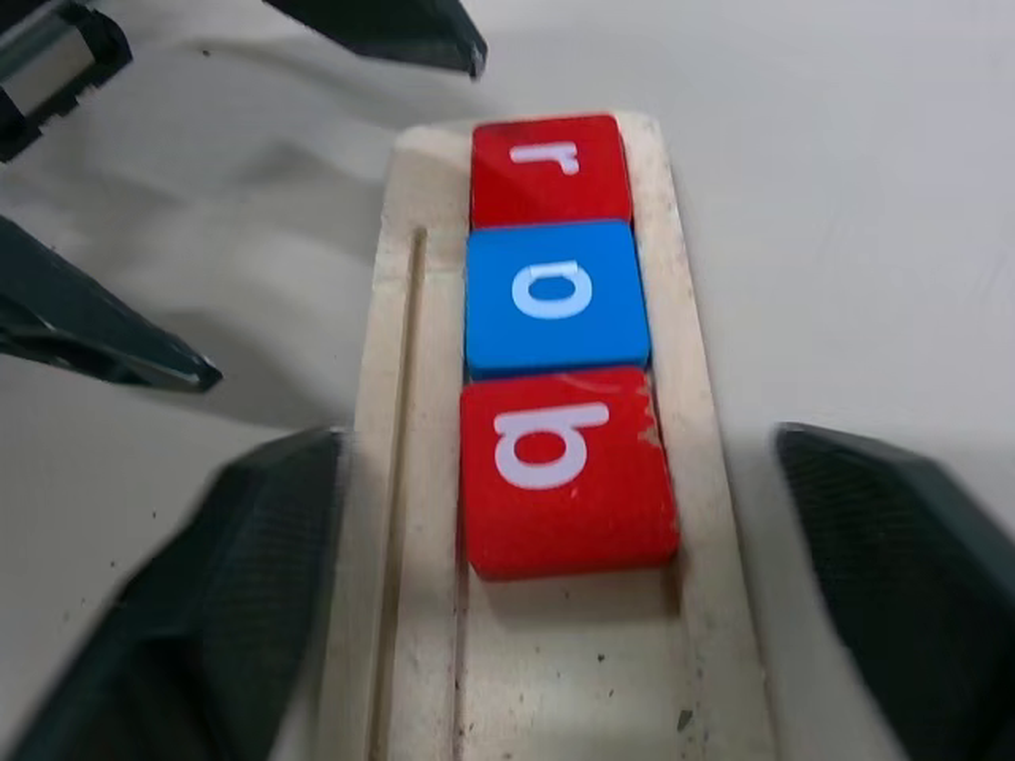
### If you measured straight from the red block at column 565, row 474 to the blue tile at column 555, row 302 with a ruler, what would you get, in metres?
0.034 m

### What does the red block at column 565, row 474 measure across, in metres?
0.031 m

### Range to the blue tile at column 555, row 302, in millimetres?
112 mm

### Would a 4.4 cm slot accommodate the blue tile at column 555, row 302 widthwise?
yes

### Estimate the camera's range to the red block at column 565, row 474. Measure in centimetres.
9.3 cm

